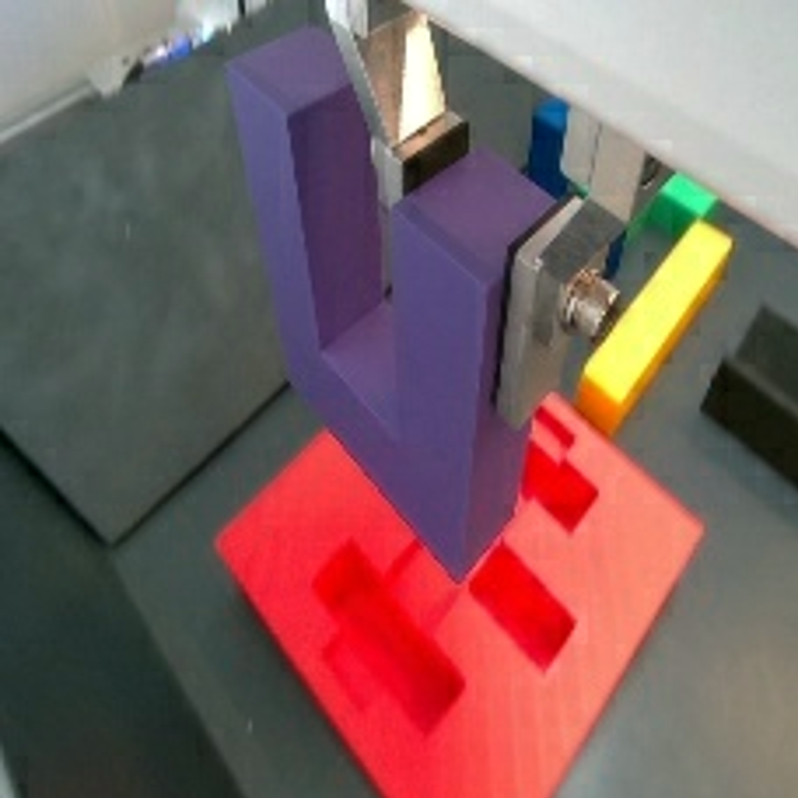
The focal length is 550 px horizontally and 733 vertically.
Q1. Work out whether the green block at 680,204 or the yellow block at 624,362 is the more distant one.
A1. The green block

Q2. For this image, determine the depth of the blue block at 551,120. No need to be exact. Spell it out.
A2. Nineteen inches

